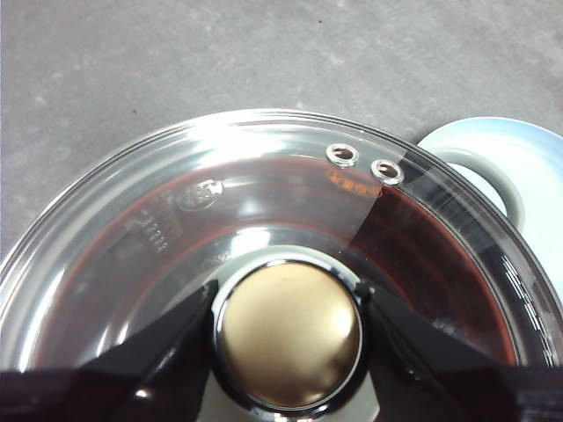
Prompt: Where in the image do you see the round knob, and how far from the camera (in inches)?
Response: (288,331), 5 inches

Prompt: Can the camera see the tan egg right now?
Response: No

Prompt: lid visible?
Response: Yes

